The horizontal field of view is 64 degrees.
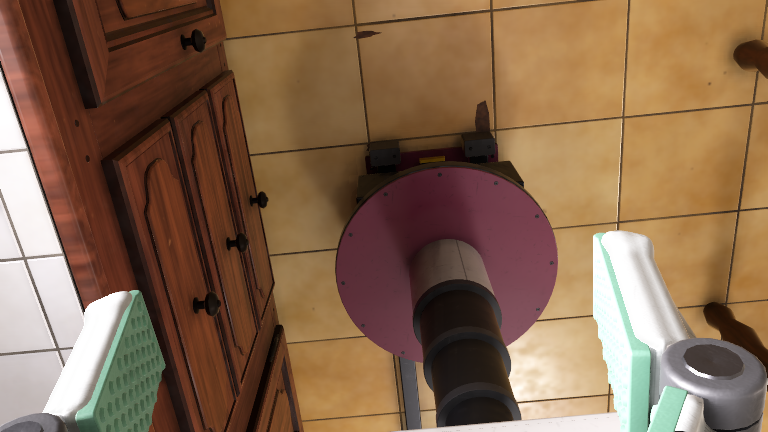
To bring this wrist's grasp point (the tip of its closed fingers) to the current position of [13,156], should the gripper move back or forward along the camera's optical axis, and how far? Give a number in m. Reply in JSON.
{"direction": "forward", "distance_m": 0.404}

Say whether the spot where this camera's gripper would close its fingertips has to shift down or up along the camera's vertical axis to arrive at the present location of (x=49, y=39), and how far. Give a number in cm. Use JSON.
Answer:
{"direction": "up", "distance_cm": 20.4}

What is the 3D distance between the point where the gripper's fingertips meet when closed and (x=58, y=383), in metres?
0.071

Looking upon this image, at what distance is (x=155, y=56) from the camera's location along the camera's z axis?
2.759 ft

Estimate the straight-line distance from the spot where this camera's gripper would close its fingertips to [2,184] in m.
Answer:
0.547

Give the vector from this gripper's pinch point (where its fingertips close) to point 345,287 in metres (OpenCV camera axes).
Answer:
(-0.079, 0.129, 1.150)

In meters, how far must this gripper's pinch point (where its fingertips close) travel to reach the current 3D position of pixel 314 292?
1.473

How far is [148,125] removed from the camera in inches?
33.47

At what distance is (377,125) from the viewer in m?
1.434

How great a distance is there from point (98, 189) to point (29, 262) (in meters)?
0.120

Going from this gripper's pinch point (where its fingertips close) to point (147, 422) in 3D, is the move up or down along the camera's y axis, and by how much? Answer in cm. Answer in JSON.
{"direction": "down", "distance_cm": 2.4}

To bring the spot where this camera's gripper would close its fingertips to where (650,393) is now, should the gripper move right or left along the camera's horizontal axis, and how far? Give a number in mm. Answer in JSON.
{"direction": "right", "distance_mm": 53}

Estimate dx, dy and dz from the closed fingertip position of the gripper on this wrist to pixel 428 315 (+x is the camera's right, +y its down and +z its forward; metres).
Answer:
(0.082, 0.150, 0.912)

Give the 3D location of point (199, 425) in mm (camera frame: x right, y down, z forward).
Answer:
(-266, 302, 880)

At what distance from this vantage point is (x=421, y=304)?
110.3cm

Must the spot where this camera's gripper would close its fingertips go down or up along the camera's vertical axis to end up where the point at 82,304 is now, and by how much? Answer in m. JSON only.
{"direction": "down", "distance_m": 0.066}

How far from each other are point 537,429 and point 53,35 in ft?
2.137

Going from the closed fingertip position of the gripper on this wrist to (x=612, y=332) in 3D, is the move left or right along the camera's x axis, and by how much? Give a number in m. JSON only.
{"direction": "right", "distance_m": 0.050}

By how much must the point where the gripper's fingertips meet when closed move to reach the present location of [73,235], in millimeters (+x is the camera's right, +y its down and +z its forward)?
(-297, -5, 434)

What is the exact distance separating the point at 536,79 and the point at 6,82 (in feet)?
3.651
